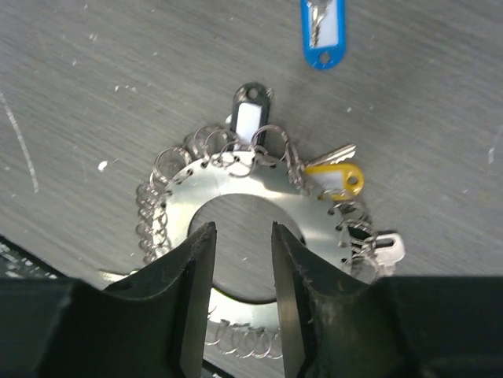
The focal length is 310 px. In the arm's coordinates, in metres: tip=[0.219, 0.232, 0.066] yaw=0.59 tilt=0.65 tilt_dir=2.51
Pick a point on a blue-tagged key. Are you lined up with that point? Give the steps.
Blue-tagged key: pixel (324, 33)
Going straight down, the gripper lands at: (264, 199)
Gap right in the picture ≈ 0.032 m
Gap up in the picture ≈ 0.094 m
Picture right, in the arm's axes = (cos(yaw), sin(yaw)) = (cos(0.59), sin(0.59)) = (0.831, 0.556)
Picture up, in the arm's axes = (-sin(yaw), cos(yaw)) = (-0.556, 0.831)
Move = gap right · picture right + gap up · picture up = 0.032 · (0.831, 0.556) + 0.094 · (-0.556, 0.831) = (-0.026, 0.096) m
New position = tip + move = (0.219, 0.232) + (-0.026, 0.096) = (0.193, 0.328) m
Distance to move = √((-0.026)² + 0.096²) = 0.099 m
Lined up (within 0.02 m)? 0.099 ≥ 0.02, so no
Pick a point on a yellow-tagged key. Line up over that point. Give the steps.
Yellow-tagged key: pixel (343, 180)
Going straight down, the gripper lands at: (264, 199)
Gap right in the picture ≈ 0.047 m
Gap up in the picture ≈ 0.015 m
Picture right, in the arm's axes = (cos(yaw), sin(yaw)) = (cos(0.59), sin(0.59)) = (0.831, 0.556)
Picture up, in the arm's axes = (-sin(yaw), cos(yaw)) = (-0.556, 0.831)
Move = gap right · picture right + gap up · picture up = 0.047 · (0.831, 0.556) + 0.015 · (-0.556, 0.831) = (0.031, 0.039) m
New position = tip + move = (0.219, 0.232) + (0.031, 0.039) = (0.250, 0.271) m
Distance to move = √(0.031² + 0.039²) = 0.050 m
Lined up already (within 0.02 m)? 0.050 ≥ 0.02, so no
